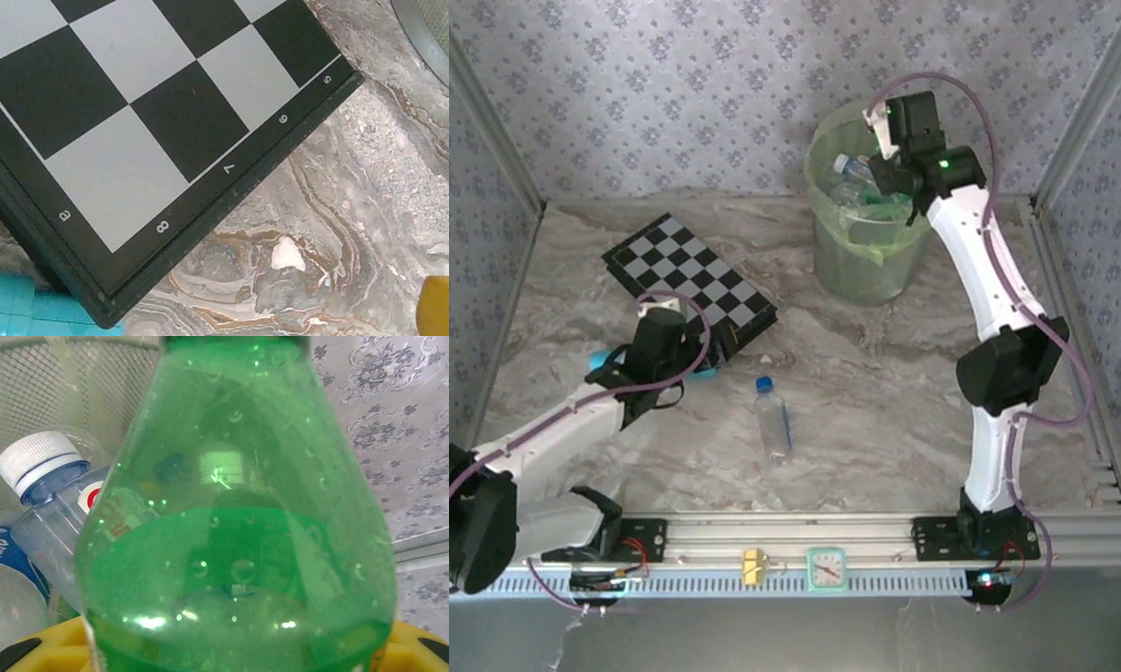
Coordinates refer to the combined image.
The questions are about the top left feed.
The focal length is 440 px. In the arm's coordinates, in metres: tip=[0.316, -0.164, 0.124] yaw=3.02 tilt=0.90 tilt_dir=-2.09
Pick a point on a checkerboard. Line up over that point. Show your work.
Checkerboard: at (106, 38)
Going straight down, the gripper lands at: (111, 303)
Gap right in the picture ≈ -0.009 m
Gap up in the picture ≈ 0.101 m
Picture right, in the arm's axes = (cos(yaw), sin(yaw)) = (cos(3.02), sin(3.02)) = (-0.993, 0.121)
Picture up, in the arm's axes = (-sin(yaw), cos(yaw)) = (-0.121, -0.993)
Move = gap right · picture right + gap up · picture up = -0.009 · (-0.993, 0.121) + 0.101 · (-0.121, -0.993) = (-0.003, -0.101) m
Target = tip + move = (0.316, -0.164) + (-0.003, -0.101) = (0.313, -0.265) m
Distance to move = √((-0.003)² + (-0.101)²) = 0.101 m
Already lined up (within 0.02 m)? 0.101 ≥ 0.02, so no
